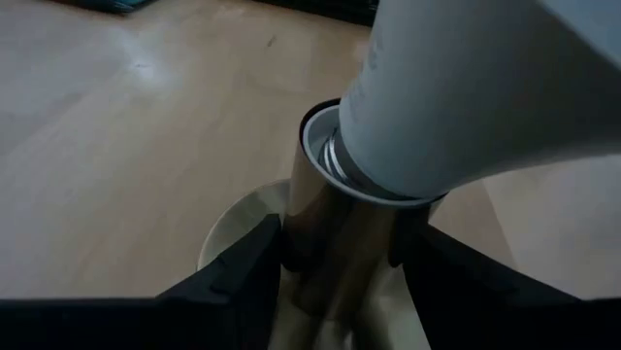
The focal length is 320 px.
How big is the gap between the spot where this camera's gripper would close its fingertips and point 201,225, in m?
0.078

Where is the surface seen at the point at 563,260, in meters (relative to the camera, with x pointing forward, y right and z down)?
(0.172, 0.139, 0.046)

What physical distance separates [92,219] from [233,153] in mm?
79

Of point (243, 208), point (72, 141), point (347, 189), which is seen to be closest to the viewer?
point (347, 189)

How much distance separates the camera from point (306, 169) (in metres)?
0.073

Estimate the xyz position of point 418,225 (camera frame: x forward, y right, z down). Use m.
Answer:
(0.079, 0.027, 0.012)

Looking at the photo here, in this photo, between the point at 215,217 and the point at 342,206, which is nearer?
the point at 342,206

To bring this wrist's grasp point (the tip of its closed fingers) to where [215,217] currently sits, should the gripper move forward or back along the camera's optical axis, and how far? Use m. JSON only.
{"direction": "forward", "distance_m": 0.048}

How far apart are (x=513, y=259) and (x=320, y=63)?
0.736ft

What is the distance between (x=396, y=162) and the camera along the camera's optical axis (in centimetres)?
6.2

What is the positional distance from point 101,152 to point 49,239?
57 mm

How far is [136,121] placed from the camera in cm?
19.6

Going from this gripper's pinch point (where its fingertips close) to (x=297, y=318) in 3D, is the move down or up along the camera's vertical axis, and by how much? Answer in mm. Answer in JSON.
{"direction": "down", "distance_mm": 30}

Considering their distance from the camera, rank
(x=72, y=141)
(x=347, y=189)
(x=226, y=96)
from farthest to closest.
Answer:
(x=226, y=96), (x=72, y=141), (x=347, y=189)

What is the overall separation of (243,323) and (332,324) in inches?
2.33

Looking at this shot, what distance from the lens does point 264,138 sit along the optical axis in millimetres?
207

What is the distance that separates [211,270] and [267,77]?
8.69 inches

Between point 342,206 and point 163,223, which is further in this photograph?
point 163,223

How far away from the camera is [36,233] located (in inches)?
5.26

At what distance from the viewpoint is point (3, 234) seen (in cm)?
13.1

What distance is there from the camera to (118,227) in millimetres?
143

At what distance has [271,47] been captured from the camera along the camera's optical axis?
0.999 ft

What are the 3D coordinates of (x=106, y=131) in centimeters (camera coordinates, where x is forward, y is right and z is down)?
(18.5, -12.3, -2.7)

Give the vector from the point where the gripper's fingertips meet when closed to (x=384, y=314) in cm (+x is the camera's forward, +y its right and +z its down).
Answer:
(0.8, 1.7, 3.2)

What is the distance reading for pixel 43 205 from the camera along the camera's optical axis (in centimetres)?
14.4

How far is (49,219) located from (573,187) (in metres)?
0.313

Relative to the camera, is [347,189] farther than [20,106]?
No
